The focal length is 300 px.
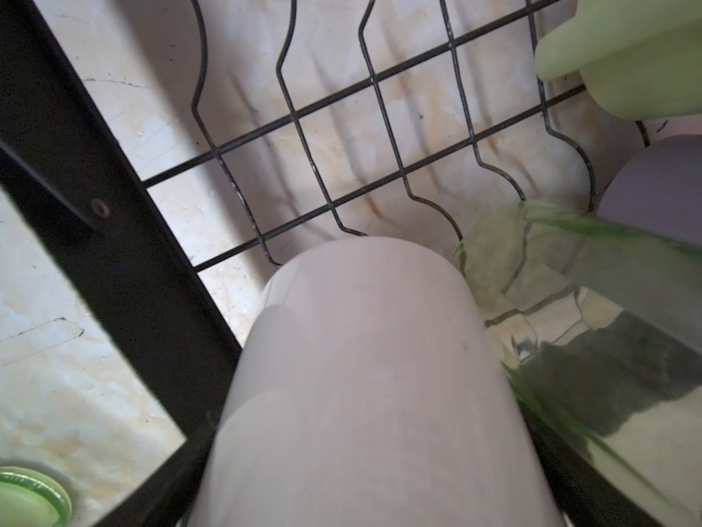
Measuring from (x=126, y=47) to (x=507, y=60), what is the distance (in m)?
0.164

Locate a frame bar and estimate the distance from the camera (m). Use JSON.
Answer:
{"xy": [81, 182], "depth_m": 0.095}

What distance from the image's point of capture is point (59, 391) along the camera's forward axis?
178mm

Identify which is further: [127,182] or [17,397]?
[17,397]

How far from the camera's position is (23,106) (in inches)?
3.38

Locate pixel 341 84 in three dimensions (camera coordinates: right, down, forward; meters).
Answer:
(-0.004, -0.073, 0.128)

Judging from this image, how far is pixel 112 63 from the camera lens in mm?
128

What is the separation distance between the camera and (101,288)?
0.306ft

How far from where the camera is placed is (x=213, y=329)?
0.450 ft

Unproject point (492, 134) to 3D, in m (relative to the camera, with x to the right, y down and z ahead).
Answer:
(0.070, -0.060, 0.141)

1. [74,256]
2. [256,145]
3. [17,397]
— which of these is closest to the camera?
[74,256]

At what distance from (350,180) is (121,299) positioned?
98 mm

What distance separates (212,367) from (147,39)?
0.421 feet

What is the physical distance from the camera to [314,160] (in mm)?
139

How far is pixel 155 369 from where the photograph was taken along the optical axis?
0.333ft

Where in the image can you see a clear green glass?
(628,319)

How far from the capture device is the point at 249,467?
2.31 inches

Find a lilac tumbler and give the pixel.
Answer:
[696, 192]

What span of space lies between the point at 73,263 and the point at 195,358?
5.1 cm

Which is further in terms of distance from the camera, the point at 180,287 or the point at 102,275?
the point at 180,287

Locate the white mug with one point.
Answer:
(368,365)
